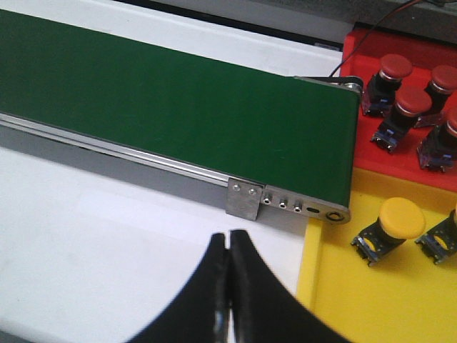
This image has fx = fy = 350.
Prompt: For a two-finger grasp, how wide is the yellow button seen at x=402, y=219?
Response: 4 cm.

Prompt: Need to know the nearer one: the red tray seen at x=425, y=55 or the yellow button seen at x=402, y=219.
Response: The yellow button.

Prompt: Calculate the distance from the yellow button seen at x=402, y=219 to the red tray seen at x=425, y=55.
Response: 32 cm.

